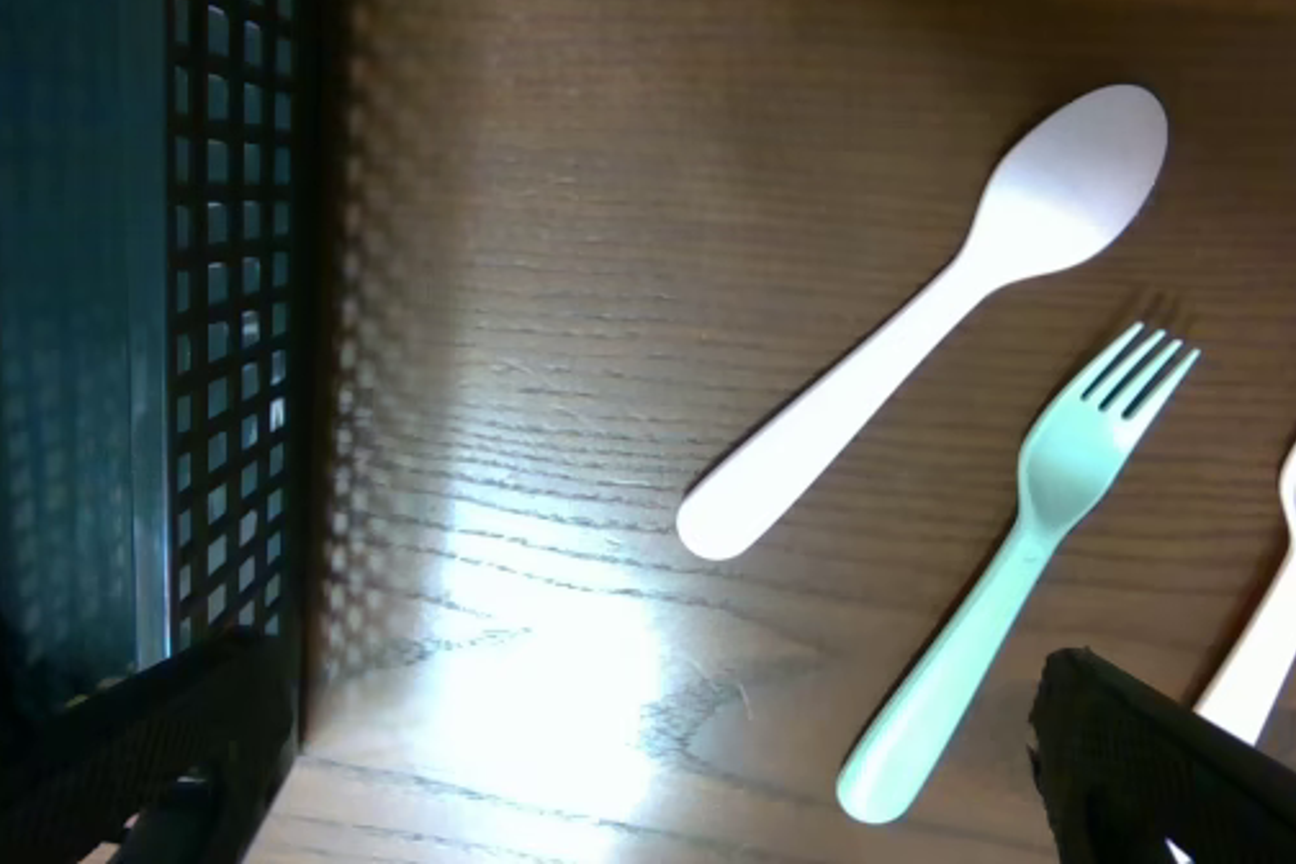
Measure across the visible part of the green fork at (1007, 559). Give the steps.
True size ≈ 16.1 cm
Edges: (846, 812), (1152, 333)
Size in the image = √((1152 − 846)² + (812 − 333)²) = 568 px
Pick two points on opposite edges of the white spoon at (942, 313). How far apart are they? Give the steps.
True size ≈ 16.1 cm
Edges: (703, 554), (1155, 101)
Size in the image = √((1155 − 703)² + (554 − 101)²) = 640 px
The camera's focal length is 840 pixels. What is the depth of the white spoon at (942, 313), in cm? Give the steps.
Depth = focal length × true size ÷ size in the image = 840 × 16.1 ÷ 640 = 21.1 cm
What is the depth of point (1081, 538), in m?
0.23
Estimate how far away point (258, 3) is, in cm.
17.5
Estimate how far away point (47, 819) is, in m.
0.06
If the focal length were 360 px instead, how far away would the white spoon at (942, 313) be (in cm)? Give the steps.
Depth = focal length × true size ÷ size in the image = 360 × 16.1 ÷ 640 = 9.1 cm
